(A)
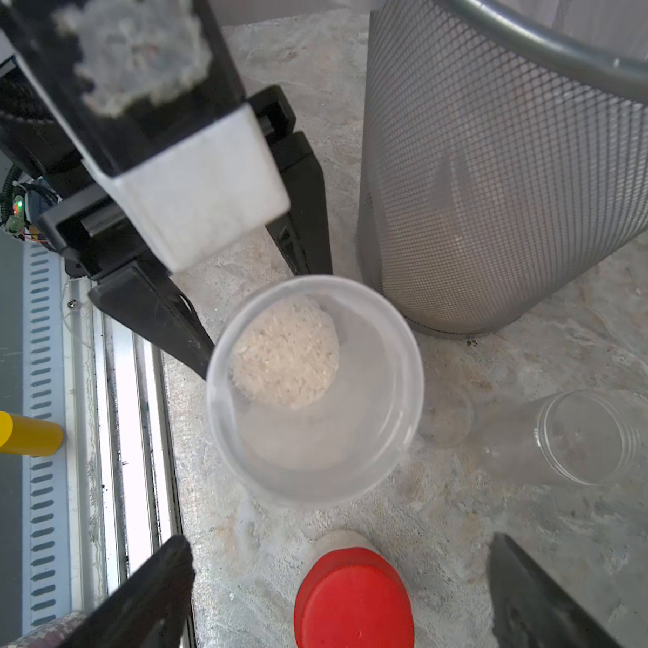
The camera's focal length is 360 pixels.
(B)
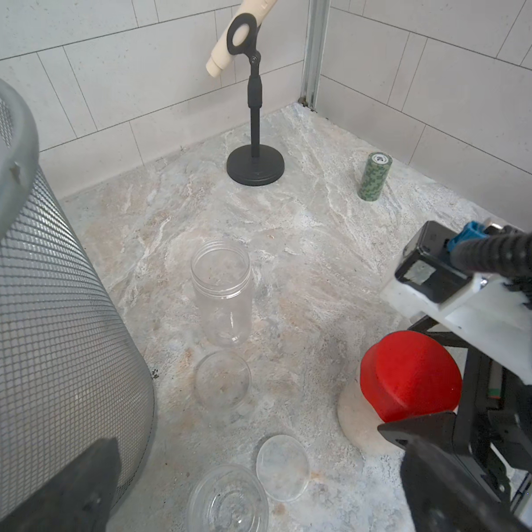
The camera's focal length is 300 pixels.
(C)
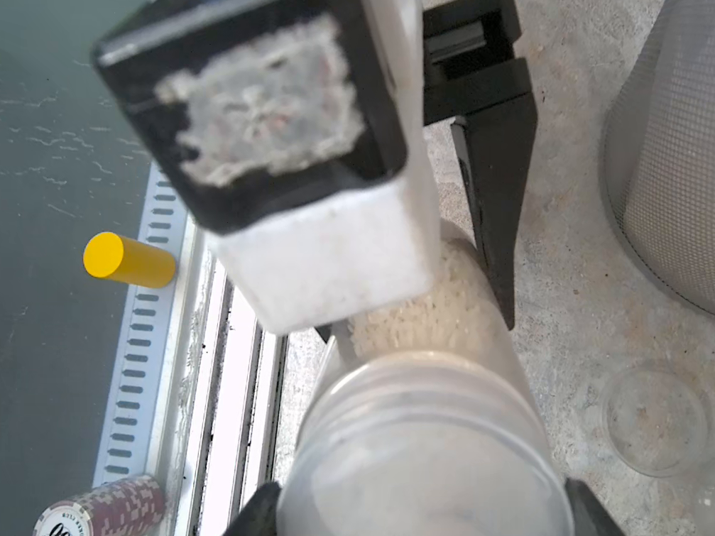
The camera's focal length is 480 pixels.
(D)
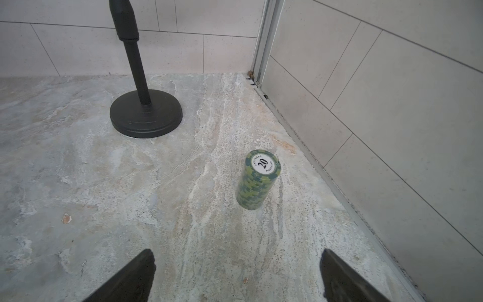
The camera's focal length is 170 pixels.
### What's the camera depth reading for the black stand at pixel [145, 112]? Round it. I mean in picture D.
Approx. 11 inches

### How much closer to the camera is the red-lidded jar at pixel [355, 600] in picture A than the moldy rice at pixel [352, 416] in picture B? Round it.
3 inches

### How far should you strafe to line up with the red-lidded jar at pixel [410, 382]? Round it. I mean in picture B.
Right: 5 inches

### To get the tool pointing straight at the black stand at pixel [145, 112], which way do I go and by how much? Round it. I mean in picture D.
Left: 6 inches; up: 1 inch

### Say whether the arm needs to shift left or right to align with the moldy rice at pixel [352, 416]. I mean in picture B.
Right

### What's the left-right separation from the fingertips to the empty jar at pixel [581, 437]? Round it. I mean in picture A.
Right: 7 inches

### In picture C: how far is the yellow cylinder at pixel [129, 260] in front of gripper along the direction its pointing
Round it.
Approx. 9 inches

